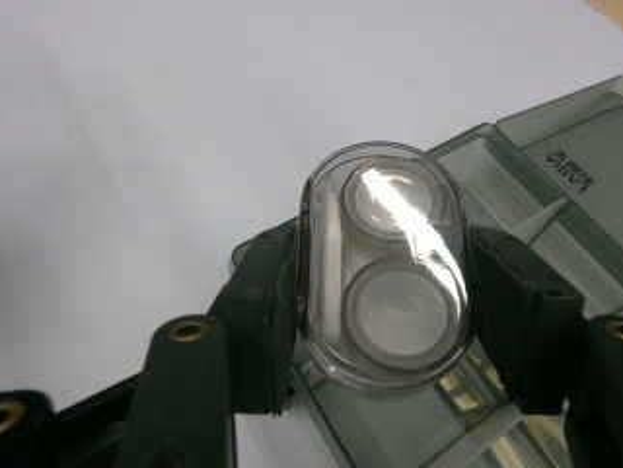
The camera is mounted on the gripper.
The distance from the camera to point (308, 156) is 23.1 centimetres.
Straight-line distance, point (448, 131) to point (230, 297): 20.5 centimetres.
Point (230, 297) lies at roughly 7.2 centimetres from the camera.
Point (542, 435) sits 15.7 centimetres from the camera.
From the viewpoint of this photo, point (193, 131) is 24.0 centimetres away.
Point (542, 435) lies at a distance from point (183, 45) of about 28.8 centimetres.
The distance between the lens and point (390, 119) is 24.5 centimetres.
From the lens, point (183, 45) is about 27.6 centimetres away.
